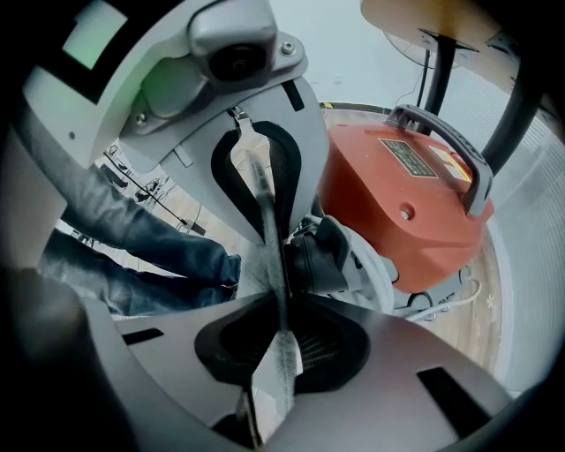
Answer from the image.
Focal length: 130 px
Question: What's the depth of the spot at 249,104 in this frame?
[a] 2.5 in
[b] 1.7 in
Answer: a

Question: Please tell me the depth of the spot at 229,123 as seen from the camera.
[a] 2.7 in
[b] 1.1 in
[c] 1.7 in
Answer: a

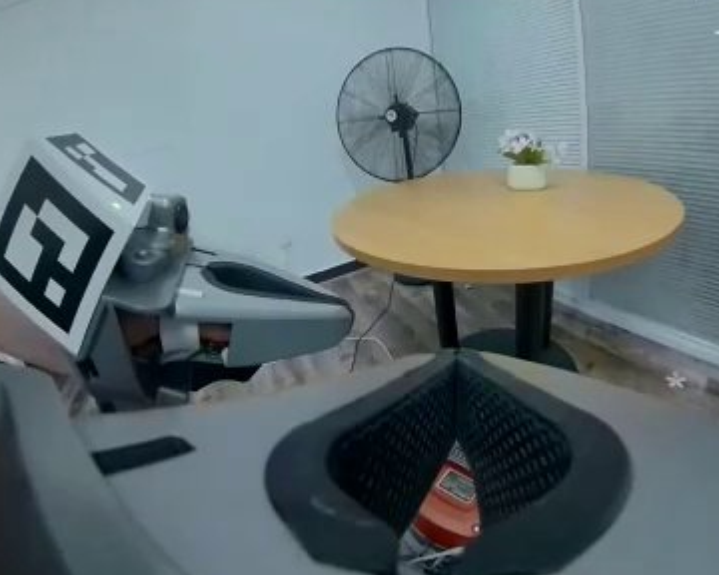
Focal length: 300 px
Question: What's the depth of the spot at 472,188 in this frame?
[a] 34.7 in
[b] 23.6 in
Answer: a

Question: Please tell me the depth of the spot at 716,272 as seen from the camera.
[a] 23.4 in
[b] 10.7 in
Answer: a

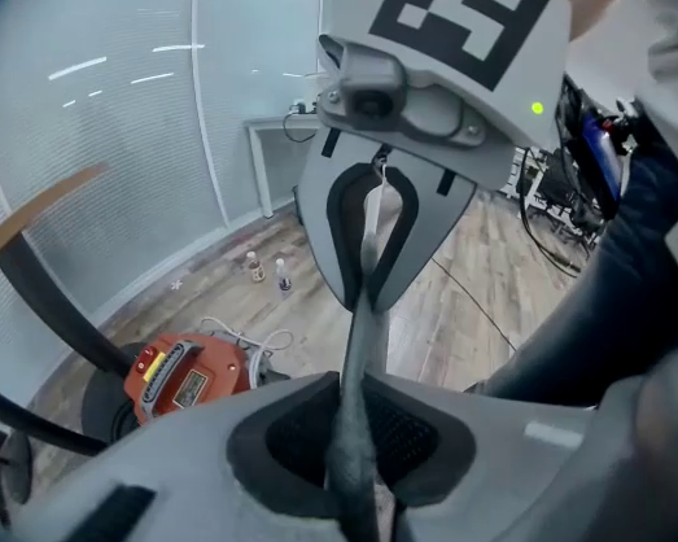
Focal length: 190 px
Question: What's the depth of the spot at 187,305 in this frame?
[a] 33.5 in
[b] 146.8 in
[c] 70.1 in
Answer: a

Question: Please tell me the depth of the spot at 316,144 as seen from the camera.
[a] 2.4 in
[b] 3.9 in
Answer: b

